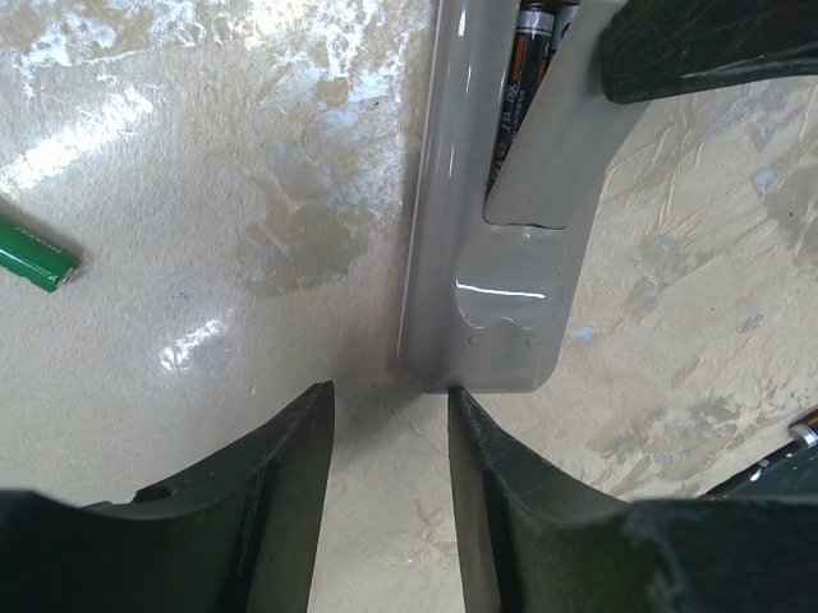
is the battery located at (30, 256) on the gripper's right side
(1) No
(2) Yes
Answer:
(1) No
how far do I still have to push forward to be even with the battery located at (30, 256)
Answer:
0.9cm.
